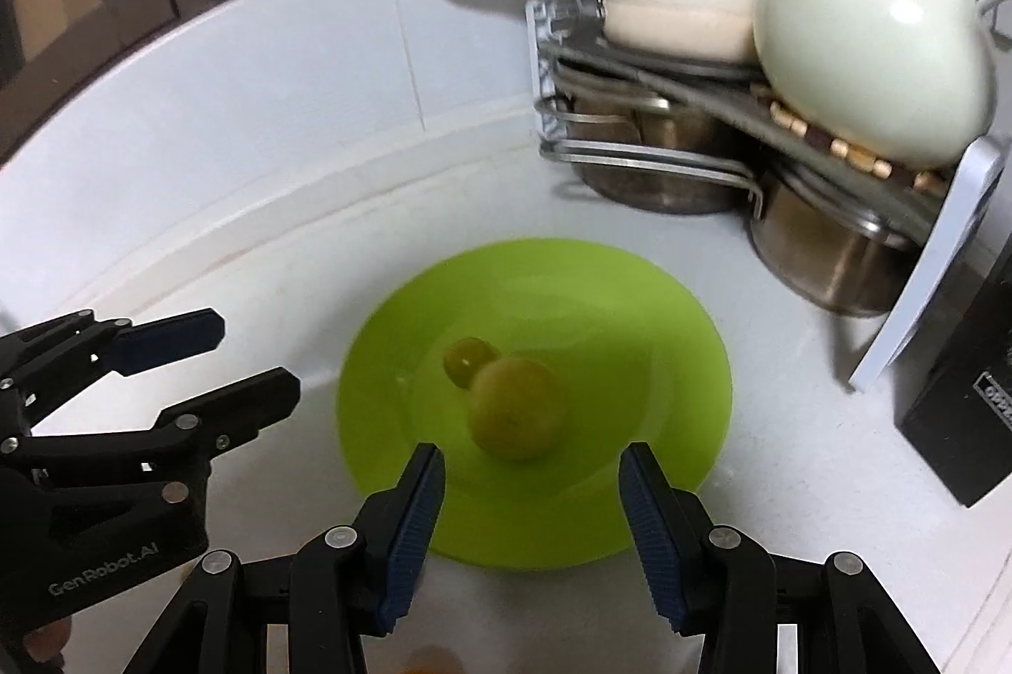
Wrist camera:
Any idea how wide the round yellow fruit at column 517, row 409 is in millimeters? approx. 46 millimeters
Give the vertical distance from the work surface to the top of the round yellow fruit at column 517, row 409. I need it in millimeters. approx. 41 millimeters
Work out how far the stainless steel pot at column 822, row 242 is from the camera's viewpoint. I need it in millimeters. approx. 242 millimeters
